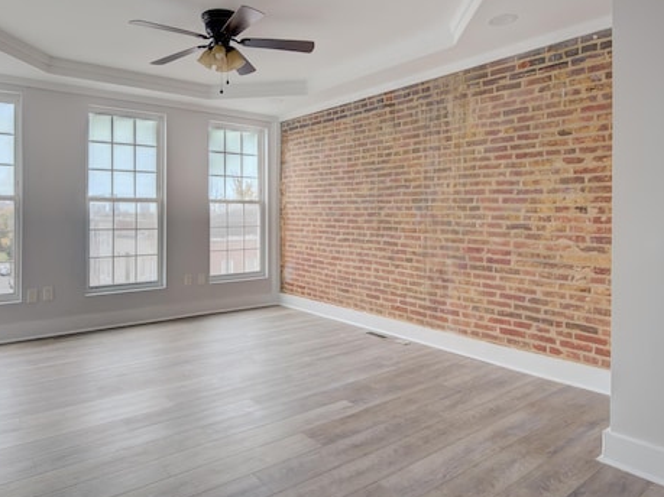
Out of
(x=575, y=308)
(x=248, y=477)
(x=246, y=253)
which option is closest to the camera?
(x=248, y=477)

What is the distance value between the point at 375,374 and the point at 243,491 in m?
1.70

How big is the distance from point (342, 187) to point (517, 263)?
6.99 feet

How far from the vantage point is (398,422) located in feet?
9.35

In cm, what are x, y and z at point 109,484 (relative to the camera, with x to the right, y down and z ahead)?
(-101, 106, 210)

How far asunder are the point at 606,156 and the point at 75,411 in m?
3.76

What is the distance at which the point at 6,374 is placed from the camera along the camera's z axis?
339 cm

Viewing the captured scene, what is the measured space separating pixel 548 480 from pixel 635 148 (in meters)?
1.59

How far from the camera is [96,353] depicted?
398 cm

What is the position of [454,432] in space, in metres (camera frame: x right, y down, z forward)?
(0.66, 1.01, 2.75)

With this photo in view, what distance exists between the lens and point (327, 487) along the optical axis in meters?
2.18

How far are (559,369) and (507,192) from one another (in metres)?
1.33

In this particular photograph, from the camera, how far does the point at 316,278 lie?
18.8ft

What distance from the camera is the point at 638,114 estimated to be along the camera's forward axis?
232cm

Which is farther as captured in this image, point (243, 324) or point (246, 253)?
point (246, 253)

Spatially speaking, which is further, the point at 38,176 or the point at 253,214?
the point at 253,214

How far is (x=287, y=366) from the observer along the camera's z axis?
379cm

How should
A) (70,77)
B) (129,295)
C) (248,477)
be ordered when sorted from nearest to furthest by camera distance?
(248,477) → (70,77) → (129,295)

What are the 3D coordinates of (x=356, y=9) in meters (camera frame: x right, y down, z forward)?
(0.17, -1.69, 3.24)

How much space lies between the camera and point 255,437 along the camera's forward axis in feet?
8.57

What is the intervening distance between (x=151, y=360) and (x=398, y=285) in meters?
2.40

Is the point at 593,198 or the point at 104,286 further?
the point at 104,286

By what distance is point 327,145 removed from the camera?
17.8 feet
